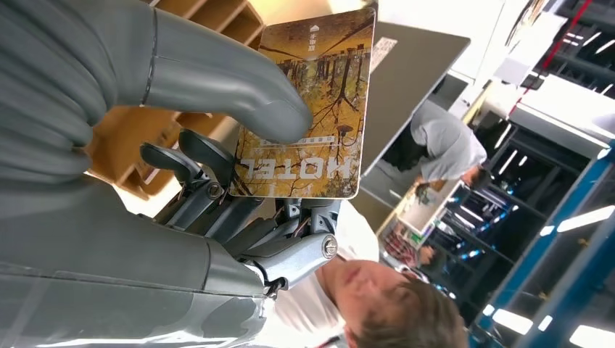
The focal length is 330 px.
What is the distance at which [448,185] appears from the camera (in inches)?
114.73

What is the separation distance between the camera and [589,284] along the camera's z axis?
340.6 centimetres

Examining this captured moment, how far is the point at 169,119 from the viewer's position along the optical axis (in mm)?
277

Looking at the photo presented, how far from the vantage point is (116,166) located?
0.28 m

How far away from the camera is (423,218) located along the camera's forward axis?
114.29 inches

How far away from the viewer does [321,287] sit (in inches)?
24.94

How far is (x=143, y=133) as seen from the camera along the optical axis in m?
0.28

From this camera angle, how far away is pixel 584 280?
341.1cm

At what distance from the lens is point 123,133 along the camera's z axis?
29.4cm
